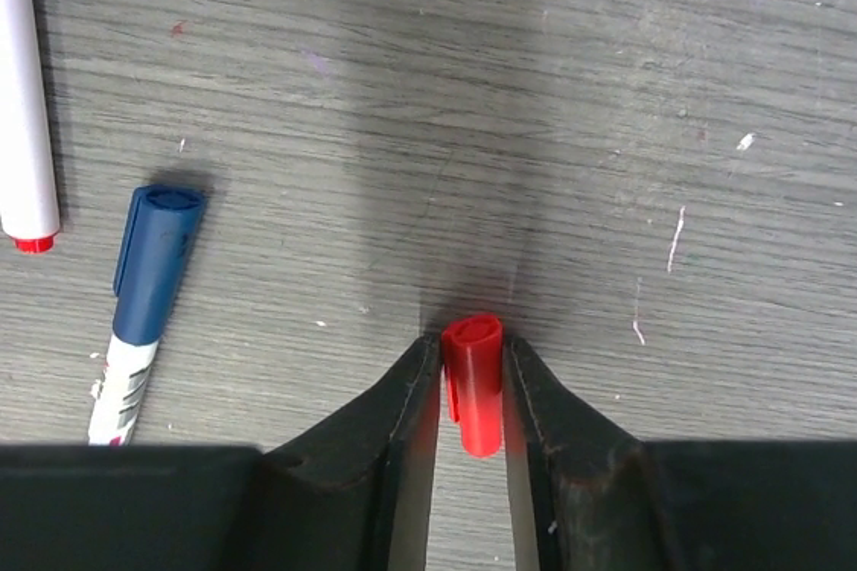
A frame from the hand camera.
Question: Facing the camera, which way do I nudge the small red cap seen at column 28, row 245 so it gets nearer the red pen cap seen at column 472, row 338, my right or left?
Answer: Left

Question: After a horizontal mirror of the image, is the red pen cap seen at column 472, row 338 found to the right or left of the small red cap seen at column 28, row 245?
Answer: Left

